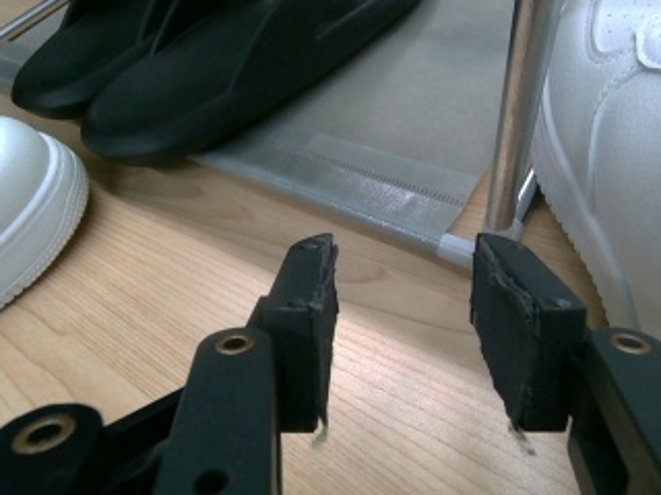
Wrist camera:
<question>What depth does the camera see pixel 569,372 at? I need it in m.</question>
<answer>~0.070 m</answer>
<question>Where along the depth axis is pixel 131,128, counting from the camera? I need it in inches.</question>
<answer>~9.5 in</answer>
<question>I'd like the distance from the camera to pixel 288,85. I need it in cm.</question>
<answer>~25.4 cm</answer>
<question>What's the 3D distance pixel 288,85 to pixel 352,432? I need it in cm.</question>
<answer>~18.5 cm</answer>
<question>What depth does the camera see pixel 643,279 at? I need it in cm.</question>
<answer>~11.9 cm</answer>
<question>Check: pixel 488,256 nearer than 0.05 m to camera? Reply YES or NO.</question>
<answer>NO</answer>
